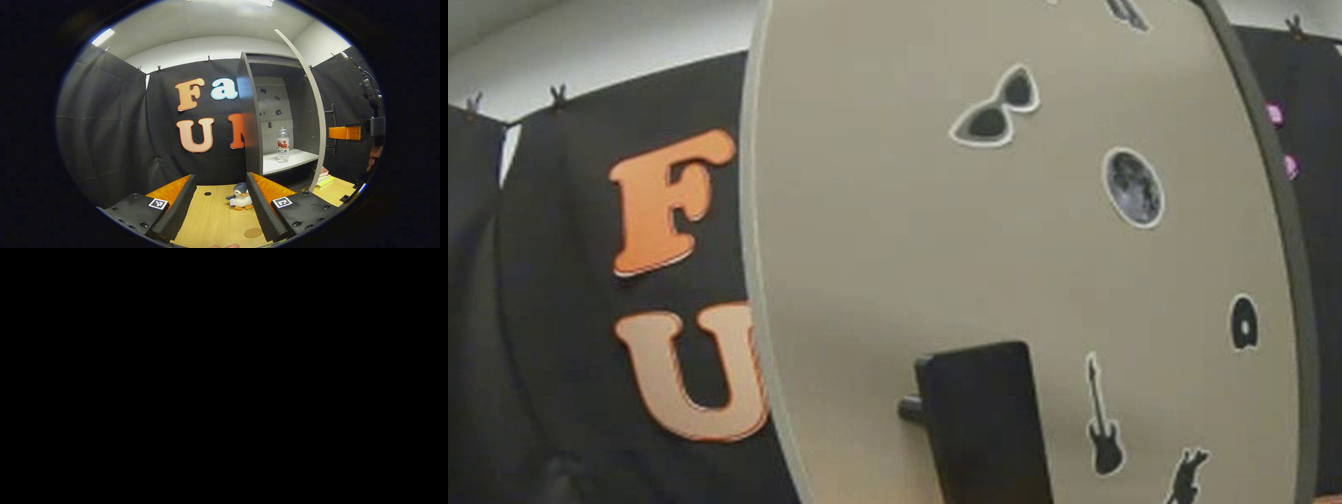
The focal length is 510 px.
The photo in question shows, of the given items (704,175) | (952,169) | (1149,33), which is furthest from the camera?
(704,175)

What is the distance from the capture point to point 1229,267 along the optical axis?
240 mm

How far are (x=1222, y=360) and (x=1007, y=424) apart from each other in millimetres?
174

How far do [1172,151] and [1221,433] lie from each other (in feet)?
0.569

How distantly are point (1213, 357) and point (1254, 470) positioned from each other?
4.09 inches

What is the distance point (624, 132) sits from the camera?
925 mm

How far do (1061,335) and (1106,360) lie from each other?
2.7 centimetres

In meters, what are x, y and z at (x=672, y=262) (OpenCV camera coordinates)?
(-0.429, 0.000, 0.895)

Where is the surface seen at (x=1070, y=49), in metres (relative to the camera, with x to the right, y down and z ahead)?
(0.073, -0.111, 0.209)

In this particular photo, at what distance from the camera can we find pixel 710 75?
96.3cm

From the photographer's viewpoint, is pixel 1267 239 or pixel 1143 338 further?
pixel 1267 239

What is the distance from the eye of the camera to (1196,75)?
0.275 m

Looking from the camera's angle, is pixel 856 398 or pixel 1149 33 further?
pixel 1149 33

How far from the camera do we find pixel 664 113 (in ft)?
3.088

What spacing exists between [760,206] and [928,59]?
0.280ft

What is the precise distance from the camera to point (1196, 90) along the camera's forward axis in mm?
268

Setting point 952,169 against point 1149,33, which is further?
point 1149,33

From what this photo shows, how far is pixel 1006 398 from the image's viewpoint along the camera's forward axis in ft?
0.399

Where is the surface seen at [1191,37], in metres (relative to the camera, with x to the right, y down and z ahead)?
(0.196, -0.192, 0.291)

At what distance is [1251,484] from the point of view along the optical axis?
22.1cm

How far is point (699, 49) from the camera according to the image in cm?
103.3

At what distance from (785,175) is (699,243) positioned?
0.836m

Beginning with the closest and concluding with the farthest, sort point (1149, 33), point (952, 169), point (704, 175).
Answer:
point (952, 169) < point (1149, 33) < point (704, 175)
